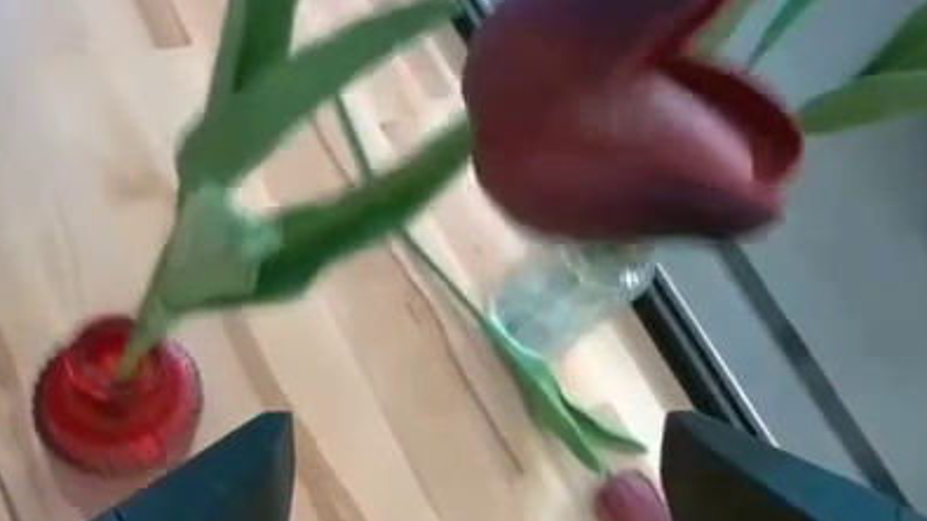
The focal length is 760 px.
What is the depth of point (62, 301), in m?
0.369
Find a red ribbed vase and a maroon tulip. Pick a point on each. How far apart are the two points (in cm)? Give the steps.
Red ribbed vase: pixel (113, 423), depth ~ 25.7 cm
Maroon tulip: pixel (630, 508), depth ~ 39.1 cm
Offset across the image ~ 22.0 cm
Depth offset = 39.1 - 25.7 = 13.4 cm
Total distance = sqrt(offset across the image**2 + depth offset**2) = sqrt(22.0**2 + 13.4**2) = 25.8 cm
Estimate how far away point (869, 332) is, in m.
1.841
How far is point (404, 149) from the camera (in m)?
0.480
